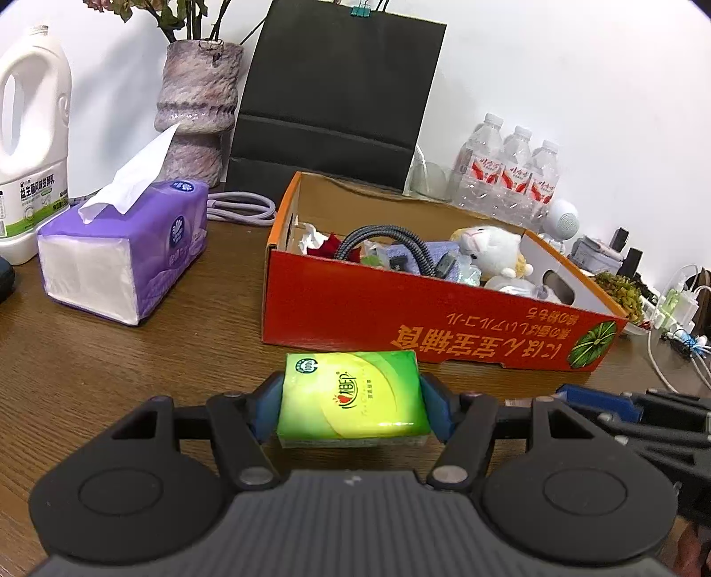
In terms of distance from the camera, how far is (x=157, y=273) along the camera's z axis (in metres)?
0.208

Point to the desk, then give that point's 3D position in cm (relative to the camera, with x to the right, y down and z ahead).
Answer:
(133, 364), at (-13.6, 4.1, 17.0)

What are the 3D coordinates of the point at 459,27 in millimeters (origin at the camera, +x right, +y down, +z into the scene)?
(183, -468, 412)

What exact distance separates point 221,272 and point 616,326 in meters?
0.373

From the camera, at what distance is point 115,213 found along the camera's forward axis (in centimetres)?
17.1

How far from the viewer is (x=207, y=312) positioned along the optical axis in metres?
0.233

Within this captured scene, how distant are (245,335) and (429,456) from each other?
144mm

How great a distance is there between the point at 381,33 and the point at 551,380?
473 mm

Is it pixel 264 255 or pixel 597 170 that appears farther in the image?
pixel 597 170

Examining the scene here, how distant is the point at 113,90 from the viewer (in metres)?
0.433

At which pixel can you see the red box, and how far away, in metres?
(400, 324), 0.215 metres

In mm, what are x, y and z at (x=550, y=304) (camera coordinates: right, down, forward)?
(146, 5, 216)

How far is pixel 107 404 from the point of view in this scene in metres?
0.141

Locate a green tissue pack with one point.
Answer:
[352, 395]

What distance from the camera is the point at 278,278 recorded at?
19.0 cm

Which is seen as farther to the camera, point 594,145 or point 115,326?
point 594,145

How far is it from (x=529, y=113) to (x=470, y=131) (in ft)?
0.425

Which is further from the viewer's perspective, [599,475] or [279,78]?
[279,78]

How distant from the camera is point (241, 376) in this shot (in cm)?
19.1

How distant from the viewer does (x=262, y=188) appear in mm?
439
